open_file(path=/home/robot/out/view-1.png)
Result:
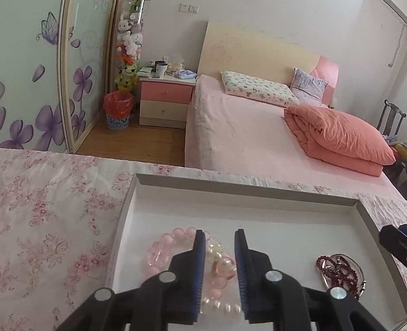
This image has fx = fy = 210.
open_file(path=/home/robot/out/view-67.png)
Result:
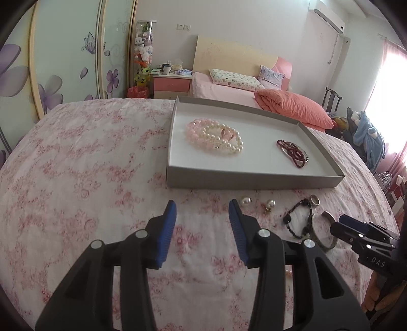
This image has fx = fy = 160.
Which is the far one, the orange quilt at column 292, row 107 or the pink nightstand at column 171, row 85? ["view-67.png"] The pink nightstand, I'd say.
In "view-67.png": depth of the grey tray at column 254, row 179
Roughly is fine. Estimated at 18 cm.
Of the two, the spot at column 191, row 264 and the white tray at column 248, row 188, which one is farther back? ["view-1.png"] The white tray at column 248, row 188 is the farther one.
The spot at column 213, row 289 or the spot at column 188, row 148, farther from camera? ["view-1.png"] Farther: the spot at column 188, row 148
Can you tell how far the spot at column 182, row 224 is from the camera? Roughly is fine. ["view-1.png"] Approximately 22 cm.
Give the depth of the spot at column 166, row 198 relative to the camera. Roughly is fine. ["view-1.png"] Depth: 23 cm.
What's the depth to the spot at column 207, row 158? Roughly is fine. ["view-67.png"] 23 cm or so.
